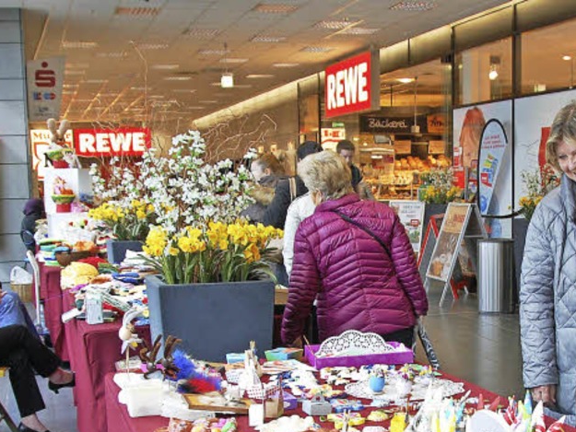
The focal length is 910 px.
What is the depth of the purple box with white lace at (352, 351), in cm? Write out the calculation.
Opposite edges: (304, 351), (410, 347)
Physical size ~ 33.6 cm
Size in the image = sqrt((410 - 304)**2 + (351 - 347)**2) = 106 px
Distance from the camera = focal length * physical size / size in the image = 910 * 33.6 / 106 = 288.5 cm
